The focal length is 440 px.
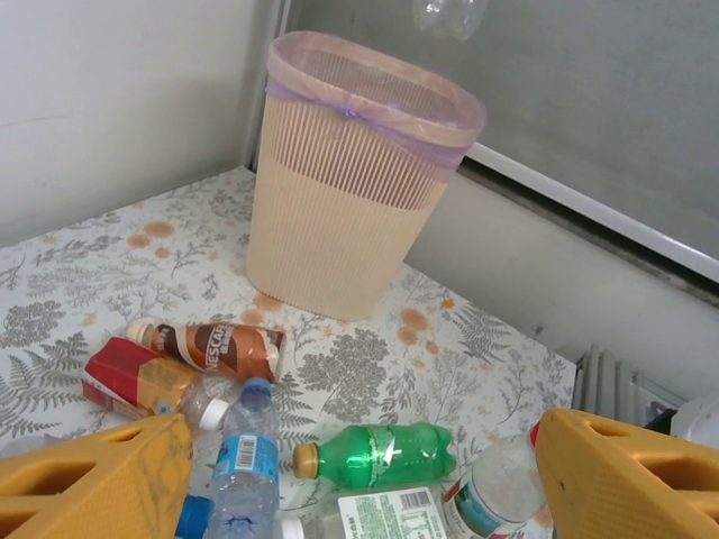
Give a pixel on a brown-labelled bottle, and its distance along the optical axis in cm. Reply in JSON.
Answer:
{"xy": [219, 348], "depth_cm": 45.3}

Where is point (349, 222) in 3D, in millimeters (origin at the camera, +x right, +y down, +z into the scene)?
(-5, -52, 496)

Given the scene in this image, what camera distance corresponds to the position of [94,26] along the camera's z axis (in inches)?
21.67

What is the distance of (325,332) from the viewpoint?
23.18 inches

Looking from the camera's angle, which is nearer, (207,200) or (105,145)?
(105,145)

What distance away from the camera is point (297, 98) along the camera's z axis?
0.421 meters

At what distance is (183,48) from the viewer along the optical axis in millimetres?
681

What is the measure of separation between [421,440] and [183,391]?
23.1 centimetres

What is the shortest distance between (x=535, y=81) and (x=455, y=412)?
504mm

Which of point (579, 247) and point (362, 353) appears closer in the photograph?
point (362, 353)

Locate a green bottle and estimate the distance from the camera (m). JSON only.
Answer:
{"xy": [376, 455], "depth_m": 0.406}

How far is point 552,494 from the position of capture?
8.8 centimetres

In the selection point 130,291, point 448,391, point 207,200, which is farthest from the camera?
point 207,200

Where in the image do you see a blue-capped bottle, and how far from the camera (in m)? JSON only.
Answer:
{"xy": [247, 455], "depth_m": 0.353}

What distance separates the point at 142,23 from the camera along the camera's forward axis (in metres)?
0.601

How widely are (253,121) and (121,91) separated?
0.918 feet

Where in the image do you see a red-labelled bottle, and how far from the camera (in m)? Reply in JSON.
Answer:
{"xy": [135, 382], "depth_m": 0.393}

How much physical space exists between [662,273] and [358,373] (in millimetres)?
528

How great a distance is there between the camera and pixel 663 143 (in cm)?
62.8

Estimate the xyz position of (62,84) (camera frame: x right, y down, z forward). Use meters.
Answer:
(-0.370, -0.234, 0.554)

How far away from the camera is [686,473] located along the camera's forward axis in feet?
0.230
